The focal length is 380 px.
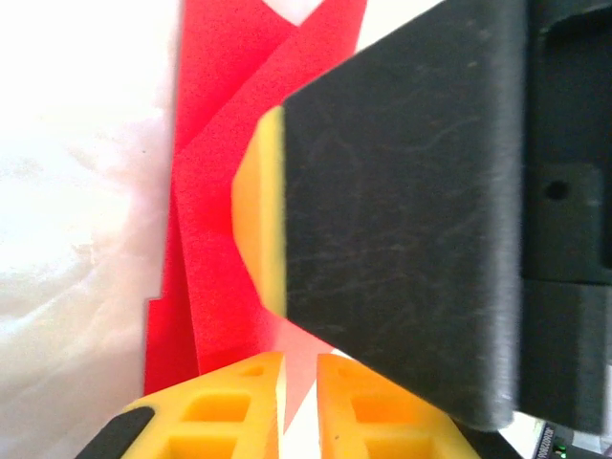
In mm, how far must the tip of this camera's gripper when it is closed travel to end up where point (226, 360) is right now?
27

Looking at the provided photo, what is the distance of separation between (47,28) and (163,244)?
55 millimetres

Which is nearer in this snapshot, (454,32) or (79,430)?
(454,32)

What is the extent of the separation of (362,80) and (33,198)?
0.07 metres

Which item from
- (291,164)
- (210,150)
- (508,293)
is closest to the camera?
(508,293)

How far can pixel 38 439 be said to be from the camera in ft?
0.26

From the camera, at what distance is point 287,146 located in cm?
6.4

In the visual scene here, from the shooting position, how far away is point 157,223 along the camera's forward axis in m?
0.10

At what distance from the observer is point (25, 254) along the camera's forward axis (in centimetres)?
7.9

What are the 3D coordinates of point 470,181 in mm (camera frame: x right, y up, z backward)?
(19, 6, -43)

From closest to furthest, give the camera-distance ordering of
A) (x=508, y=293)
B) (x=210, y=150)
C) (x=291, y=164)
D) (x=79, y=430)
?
(x=508, y=293), (x=291, y=164), (x=79, y=430), (x=210, y=150)

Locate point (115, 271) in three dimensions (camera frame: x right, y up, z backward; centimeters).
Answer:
(-4.5, -0.9, -9.2)

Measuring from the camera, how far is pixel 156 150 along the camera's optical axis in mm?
100

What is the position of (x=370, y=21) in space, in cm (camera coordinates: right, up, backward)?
(3.3, 9.9, -17.4)

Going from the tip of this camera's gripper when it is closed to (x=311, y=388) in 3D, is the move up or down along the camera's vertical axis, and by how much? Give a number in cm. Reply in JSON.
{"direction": "down", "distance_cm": 2.3}

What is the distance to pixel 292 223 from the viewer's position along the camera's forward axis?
64mm

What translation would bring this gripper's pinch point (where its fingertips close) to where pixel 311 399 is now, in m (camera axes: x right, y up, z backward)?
(0.003, -0.028, -0.046)

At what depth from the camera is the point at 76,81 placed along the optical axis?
0.09 metres

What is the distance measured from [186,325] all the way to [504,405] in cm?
8.2

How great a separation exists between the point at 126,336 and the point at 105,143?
4.8 cm

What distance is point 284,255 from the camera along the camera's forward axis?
2.60 inches

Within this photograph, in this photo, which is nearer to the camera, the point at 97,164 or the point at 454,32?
the point at 454,32

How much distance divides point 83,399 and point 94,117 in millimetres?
66

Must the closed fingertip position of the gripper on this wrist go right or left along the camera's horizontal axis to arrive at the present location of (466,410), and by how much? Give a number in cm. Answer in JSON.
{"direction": "right", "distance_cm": 1.9}

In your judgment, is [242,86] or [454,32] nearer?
[454,32]

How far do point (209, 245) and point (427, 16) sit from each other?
80mm

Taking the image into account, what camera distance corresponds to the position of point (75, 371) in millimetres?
85
